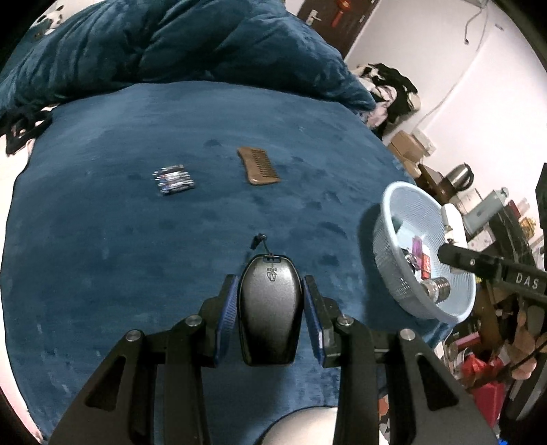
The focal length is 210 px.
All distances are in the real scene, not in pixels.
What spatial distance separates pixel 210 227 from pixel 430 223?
1.376ft

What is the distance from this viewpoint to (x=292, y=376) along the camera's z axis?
0.18 m

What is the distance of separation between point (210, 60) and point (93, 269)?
60.7 centimetres

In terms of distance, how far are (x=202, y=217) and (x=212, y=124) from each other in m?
0.24

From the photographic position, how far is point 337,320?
0.08m

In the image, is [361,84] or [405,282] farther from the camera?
[361,84]

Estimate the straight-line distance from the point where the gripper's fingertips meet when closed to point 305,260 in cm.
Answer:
13.5

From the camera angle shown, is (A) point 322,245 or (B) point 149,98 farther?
(B) point 149,98

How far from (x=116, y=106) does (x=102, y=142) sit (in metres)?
0.17

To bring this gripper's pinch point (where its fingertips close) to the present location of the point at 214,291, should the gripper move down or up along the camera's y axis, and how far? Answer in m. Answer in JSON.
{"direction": "down", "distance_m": 0.030}

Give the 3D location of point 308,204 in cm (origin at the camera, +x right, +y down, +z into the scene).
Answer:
(5.6, -3.7, 31.8)

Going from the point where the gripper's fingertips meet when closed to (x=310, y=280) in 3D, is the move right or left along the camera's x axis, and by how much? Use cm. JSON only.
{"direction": "right", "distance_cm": 2.1}

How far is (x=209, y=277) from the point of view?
211 mm

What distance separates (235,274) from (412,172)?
157.0 cm

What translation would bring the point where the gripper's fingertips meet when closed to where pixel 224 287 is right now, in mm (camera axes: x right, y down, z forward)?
(-24, -5, -28)

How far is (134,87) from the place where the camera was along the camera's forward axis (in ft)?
1.32

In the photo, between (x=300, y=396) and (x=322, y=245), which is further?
(x=322, y=245)

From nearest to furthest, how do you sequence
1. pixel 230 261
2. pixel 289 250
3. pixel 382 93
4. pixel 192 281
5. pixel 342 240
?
pixel 192 281 → pixel 230 261 → pixel 289 250 → pixel 342 240 → pixel 382 93

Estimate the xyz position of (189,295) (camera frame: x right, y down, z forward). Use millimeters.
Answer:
(-83, 67, 193)

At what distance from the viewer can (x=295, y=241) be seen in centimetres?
27.1

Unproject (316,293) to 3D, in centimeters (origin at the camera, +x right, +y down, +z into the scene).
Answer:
(2.2, 3.1, 9.8)

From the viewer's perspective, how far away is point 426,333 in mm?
252

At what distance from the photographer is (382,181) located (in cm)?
45.2

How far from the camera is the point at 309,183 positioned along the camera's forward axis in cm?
34.9

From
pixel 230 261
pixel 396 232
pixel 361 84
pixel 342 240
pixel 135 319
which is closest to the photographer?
pixel 135 319

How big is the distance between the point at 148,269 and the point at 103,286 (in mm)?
58

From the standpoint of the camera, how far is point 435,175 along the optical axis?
3.463 ft
